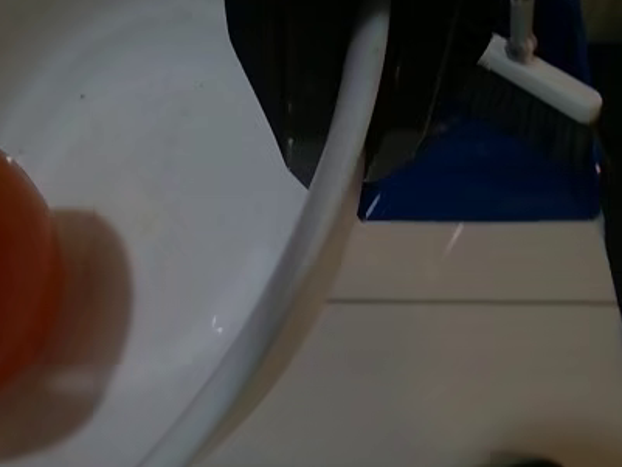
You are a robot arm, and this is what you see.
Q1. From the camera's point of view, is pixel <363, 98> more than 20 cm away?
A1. Nope.

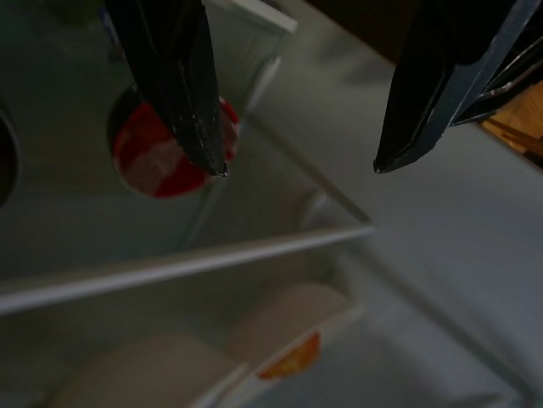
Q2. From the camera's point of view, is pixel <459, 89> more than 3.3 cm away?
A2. Yep.

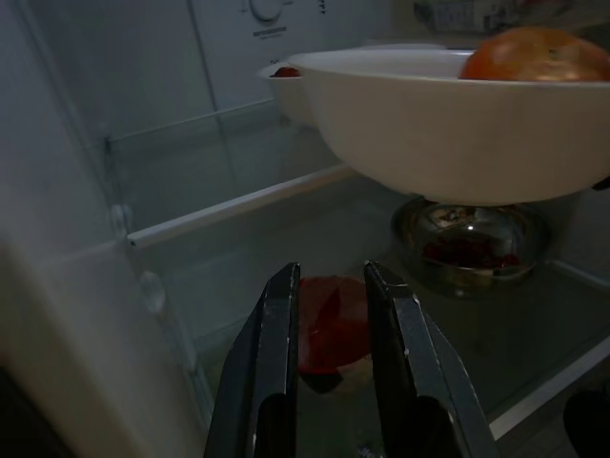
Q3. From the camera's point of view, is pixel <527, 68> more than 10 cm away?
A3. Yep.

